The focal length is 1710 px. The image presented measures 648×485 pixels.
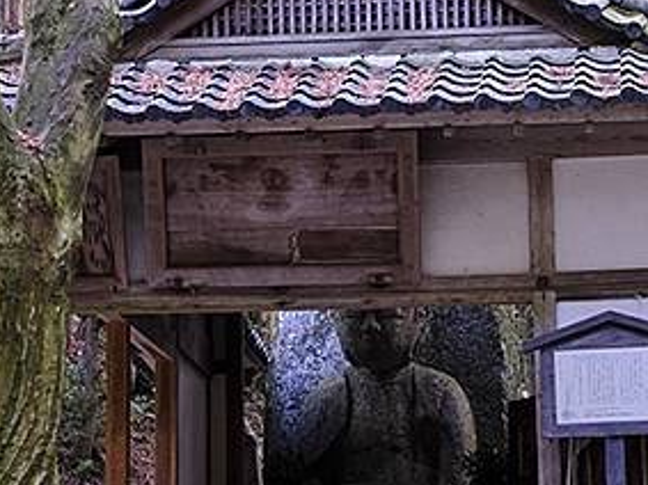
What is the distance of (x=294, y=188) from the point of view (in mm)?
10145

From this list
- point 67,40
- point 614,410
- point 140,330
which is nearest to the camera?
point 67,40

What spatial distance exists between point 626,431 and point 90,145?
170 inches

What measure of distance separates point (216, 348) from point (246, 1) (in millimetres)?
3954

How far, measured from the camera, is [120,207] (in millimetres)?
10317

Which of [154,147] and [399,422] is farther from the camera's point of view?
[399,422]

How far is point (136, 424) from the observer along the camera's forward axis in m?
25.5

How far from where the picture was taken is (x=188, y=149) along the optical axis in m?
10.1

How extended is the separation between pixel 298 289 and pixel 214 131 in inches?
50.2

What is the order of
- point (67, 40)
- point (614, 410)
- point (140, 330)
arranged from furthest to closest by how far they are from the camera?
point (140, 330), point (614, 410), point (67, 40)

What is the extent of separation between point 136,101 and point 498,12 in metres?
2.64

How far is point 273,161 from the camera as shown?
10.2 metres

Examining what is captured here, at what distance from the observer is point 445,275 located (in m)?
10.1

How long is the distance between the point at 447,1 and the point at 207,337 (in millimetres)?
4201

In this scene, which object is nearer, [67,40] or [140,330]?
[67,40]

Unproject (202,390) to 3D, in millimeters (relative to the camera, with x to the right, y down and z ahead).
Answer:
(-959, 1169, 13582)

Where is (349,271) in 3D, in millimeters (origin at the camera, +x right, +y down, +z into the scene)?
(150, 169, 10135)

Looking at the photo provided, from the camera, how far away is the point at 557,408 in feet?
30.0

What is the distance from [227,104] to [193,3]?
5.94ft

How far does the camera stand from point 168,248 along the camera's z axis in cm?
1022

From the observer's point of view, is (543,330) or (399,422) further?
(399,422)

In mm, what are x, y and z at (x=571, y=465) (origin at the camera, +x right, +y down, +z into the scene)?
(1416, 1278, 9751)

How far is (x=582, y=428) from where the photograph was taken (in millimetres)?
9039
